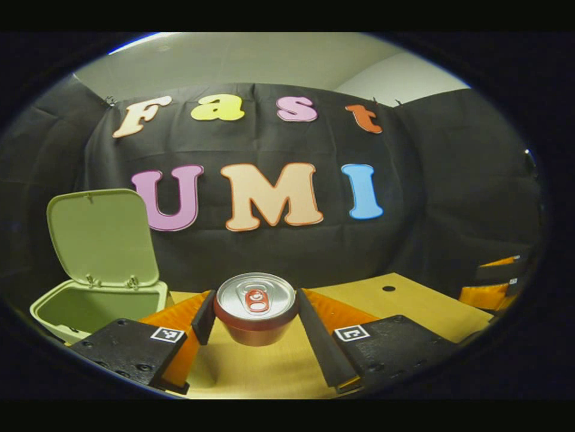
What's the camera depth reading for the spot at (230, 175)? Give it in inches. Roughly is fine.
26 in.
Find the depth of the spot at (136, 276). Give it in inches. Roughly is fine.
8 in.
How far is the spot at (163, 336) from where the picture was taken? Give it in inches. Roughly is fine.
2 in.
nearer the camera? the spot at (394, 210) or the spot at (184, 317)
The spot at (184, 317).
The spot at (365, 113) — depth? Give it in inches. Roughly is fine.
32 in.
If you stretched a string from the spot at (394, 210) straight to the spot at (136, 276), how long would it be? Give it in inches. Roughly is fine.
38 in.
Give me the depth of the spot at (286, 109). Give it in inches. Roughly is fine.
29 in.
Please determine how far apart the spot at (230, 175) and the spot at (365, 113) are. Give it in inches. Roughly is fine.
32 in.
